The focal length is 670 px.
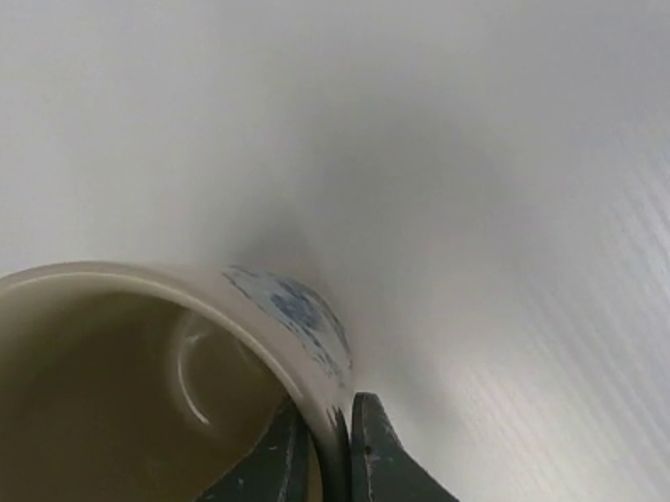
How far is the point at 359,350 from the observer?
262 mm

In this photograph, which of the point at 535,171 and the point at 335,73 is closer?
the point at 535,171

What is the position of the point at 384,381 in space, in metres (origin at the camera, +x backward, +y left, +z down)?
(-0.259, -0.020, 0.052)

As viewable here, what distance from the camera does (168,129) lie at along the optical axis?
286 mm

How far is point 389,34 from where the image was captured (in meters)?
0.25

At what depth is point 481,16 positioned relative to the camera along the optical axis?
0.24 metres

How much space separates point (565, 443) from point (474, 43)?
14.8 cm

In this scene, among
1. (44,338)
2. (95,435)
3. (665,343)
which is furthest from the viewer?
(665,343)

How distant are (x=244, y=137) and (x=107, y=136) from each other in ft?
0.22

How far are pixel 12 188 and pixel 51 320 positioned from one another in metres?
0.19

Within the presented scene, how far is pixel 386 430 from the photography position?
116 mm

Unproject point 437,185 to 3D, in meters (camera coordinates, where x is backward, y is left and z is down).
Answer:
(-0.248, -0.038, -0.024)

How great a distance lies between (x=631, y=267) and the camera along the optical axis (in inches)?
8.90

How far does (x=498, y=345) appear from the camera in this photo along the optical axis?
0.24 meters

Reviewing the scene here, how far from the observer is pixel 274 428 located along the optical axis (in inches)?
4.52

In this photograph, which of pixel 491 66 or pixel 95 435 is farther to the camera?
pixel 491 66

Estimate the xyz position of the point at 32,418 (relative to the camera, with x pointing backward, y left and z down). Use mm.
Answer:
(-164, 76, 42)

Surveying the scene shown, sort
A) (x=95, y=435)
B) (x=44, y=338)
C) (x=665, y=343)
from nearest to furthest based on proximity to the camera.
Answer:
(x=44, y=338)
(x=95, y=435)
(x=665, y=343)

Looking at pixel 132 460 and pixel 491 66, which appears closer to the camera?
pixel 132 460

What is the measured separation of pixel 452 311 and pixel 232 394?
0.09 m

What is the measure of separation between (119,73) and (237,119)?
6.0 cm

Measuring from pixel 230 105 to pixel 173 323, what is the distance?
10.6cm

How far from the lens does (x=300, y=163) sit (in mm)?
266
